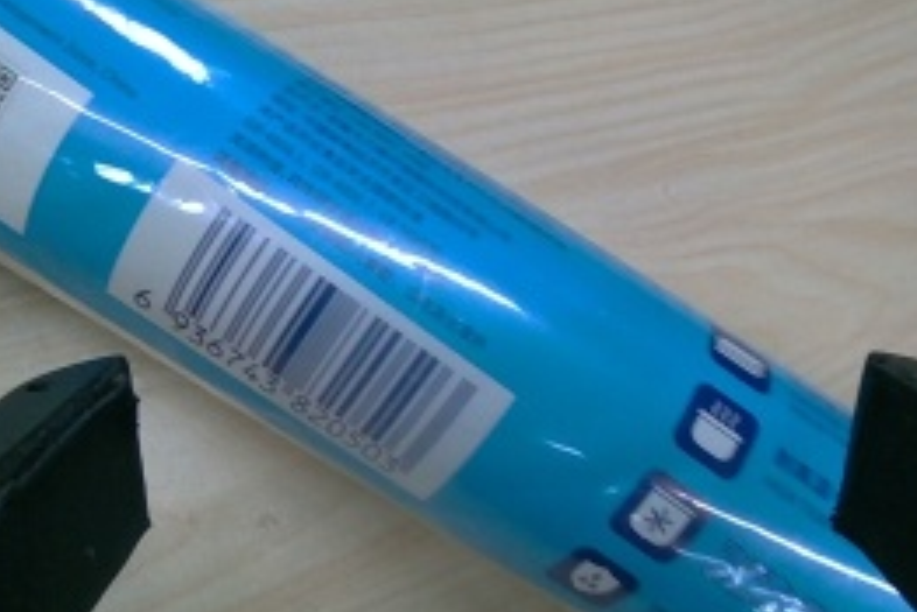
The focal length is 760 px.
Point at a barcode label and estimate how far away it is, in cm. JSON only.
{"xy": [218, 274], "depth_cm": 11.8}
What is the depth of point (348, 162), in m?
0.122
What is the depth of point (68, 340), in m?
0.157
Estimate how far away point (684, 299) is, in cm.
19.2
